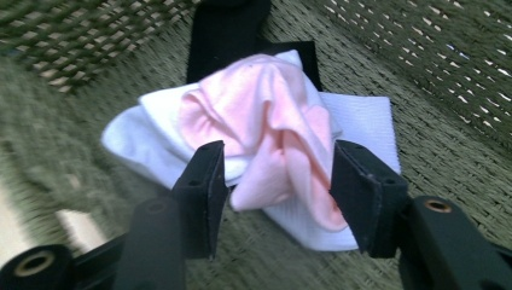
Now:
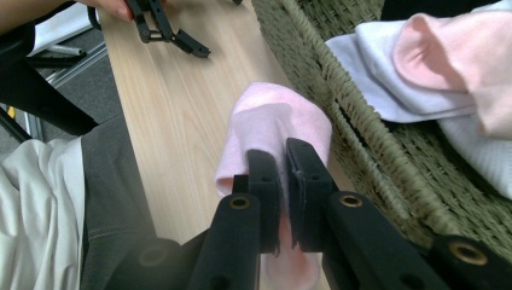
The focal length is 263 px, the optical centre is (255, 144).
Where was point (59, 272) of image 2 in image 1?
out of view
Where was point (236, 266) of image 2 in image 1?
on the gripper
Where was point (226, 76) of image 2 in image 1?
hidden
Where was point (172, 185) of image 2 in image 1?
out of view
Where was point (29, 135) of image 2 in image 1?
out of view
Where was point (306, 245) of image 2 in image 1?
on the gripper
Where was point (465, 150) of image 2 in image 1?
[269, 211]
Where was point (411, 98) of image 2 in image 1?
hidden
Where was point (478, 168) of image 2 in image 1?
[284, 227]
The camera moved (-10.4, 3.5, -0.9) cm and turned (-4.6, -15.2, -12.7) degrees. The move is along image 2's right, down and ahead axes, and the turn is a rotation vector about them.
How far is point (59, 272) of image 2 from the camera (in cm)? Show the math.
In image 1: out of view, so can't triangulate
Depth ≈ 29.9 cm
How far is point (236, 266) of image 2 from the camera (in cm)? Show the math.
In image 1: it moves with the camera, so can't triangulate
Depth ≈ 5.0 cm
